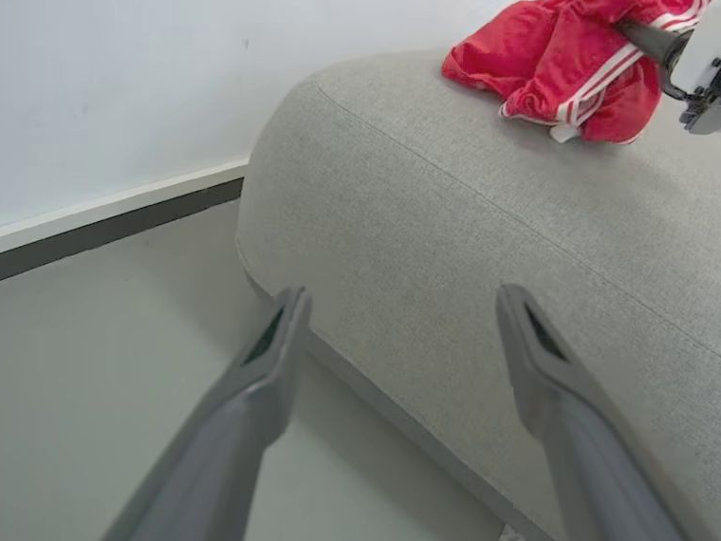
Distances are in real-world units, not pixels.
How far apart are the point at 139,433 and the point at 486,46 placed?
0.512m

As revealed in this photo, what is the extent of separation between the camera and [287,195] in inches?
17.47

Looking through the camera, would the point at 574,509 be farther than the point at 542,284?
No

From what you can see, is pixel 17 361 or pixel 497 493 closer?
pixel 497 493

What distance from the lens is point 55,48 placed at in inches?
18.26

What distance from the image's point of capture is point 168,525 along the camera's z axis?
60 mm

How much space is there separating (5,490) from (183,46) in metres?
0.495

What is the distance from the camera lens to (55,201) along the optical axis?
0.565m

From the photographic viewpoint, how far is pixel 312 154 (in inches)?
16.40

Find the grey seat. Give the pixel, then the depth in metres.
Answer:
(544, 225), 0.342 metres

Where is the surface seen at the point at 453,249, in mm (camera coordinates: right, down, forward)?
(74, -17, 360)

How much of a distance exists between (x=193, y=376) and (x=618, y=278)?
0.453 m

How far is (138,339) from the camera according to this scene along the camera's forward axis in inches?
22.08

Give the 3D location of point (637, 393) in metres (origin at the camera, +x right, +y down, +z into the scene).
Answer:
(0.194, 0.086, 0.310)

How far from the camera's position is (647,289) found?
317mm

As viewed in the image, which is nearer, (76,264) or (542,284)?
(542,284)

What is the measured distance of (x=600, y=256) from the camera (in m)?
0.329

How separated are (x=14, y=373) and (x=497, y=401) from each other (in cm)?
48.2
